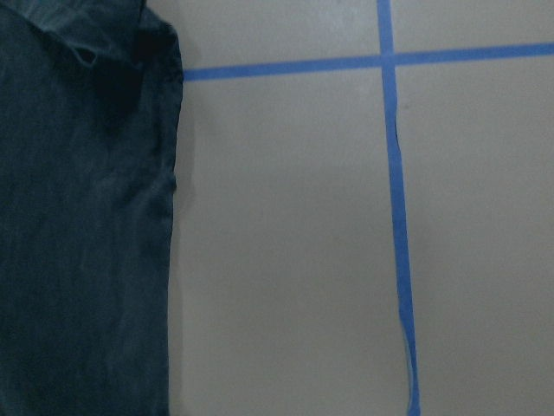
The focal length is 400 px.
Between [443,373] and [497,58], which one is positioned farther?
[497,58]

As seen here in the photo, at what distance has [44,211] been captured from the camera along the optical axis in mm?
303

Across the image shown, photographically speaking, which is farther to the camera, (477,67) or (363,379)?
(477,67)

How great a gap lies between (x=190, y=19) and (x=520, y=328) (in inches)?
13.15

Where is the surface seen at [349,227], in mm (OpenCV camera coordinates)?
(51, 15, 288)

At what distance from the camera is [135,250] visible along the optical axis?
29.3 cm

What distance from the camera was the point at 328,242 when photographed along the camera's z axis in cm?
28.8

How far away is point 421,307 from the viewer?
278 mm

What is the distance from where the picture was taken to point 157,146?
0.303 m

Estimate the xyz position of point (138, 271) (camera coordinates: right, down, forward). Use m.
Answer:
(-0.101, 0.047, 0.290)

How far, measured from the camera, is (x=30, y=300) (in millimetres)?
295

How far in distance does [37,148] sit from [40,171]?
1.8 cm

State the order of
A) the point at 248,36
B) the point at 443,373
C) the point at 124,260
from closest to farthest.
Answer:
the point at 443,373
the point at 124,260
the point at 248,36

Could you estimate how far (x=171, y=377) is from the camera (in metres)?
0.284

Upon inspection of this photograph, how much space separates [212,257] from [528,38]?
28.5cm

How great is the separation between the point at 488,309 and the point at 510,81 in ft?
0.545

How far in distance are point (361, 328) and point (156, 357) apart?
14.5cm

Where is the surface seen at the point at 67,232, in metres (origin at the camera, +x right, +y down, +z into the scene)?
(-0.158, 0.019, 0.300)

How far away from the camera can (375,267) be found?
283mm

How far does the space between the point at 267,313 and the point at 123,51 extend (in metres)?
0.223

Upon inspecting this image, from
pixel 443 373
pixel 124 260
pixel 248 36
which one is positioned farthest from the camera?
pixel 248 36

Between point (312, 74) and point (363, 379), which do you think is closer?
point (363, 379)

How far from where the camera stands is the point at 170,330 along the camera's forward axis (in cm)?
28.8
